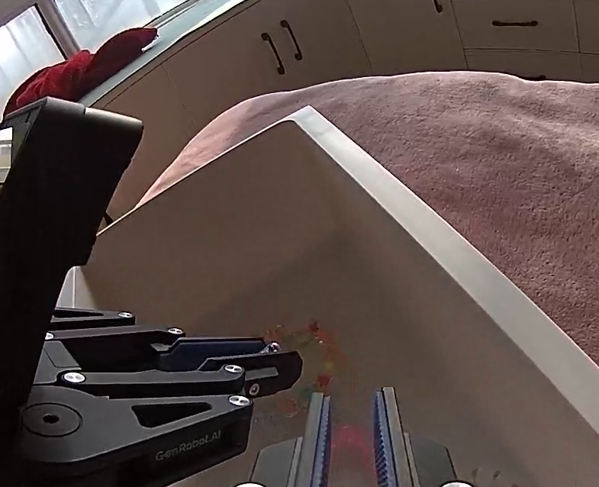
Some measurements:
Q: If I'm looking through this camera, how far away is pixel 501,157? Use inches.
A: Approximately 11.4 inches.
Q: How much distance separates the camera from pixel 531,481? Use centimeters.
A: Approximately 16.3 centimeters.
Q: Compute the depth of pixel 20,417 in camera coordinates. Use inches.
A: Approximately 4.0 inches.
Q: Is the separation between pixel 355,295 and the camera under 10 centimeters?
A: No.
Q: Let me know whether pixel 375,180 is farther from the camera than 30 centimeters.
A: No.
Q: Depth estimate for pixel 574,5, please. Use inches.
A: Approximately 36.8 inches.
